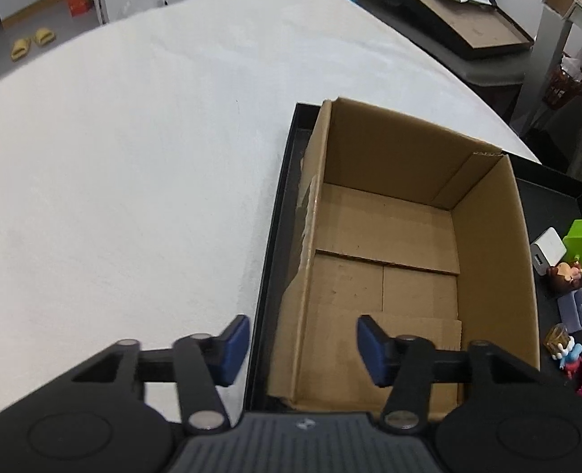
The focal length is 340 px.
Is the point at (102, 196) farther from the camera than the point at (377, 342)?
yep

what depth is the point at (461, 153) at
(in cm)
21.5 centimetres

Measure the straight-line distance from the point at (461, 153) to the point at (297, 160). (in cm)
14.0 centimetres

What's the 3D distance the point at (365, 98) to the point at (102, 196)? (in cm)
29.7 centimetres

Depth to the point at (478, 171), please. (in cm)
22.4 centimetres

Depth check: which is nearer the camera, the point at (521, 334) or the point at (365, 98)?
the point at (521, 334)

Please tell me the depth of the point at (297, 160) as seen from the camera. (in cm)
29.1 centimetres

